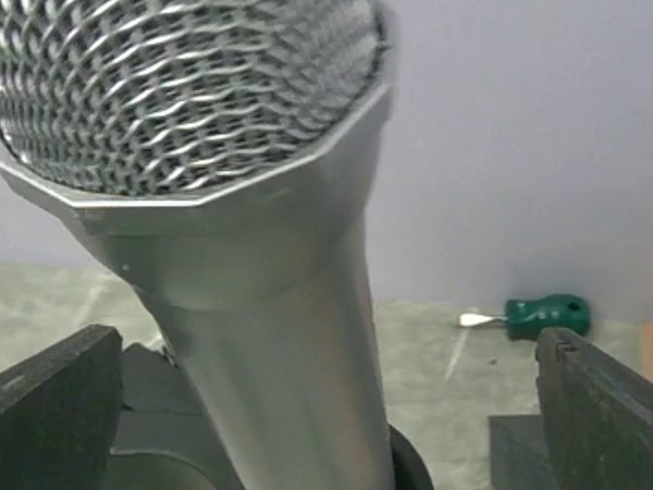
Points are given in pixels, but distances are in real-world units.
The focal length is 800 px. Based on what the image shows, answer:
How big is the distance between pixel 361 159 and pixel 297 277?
19mm

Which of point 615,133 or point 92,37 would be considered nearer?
point 92,37

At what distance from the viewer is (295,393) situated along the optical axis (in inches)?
5.11

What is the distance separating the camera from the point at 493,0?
37.6cm

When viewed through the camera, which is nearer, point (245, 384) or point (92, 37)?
point (92, 37)

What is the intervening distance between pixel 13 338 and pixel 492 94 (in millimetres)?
381

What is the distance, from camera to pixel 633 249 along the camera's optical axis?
1.706ft

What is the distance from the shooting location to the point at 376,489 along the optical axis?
0.165m

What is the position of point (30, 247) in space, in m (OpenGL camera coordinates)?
(-0.221, -0.002, -0.605)

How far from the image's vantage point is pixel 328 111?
3.38 inches

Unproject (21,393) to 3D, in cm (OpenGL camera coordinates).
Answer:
(-4.1, -2.0, -10.9)

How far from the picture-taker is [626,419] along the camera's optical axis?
0.097 m

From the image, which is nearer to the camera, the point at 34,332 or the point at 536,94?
the point at 536,94

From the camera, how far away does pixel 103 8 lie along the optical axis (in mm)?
74

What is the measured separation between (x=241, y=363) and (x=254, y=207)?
40 mm

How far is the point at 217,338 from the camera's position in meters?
0.115

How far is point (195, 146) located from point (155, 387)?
0.136m

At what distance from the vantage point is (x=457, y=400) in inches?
21.73

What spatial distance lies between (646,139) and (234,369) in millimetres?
377

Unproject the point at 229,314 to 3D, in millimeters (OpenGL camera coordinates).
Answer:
(-13, -9, -109)

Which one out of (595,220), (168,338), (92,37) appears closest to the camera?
(92,37)

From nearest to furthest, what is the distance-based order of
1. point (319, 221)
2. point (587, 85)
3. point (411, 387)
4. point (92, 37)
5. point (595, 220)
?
1. point (92, 37)
2. point (319, 221)
3. point (587, 85)
4. point (595, 220)
5. point (411, 387)
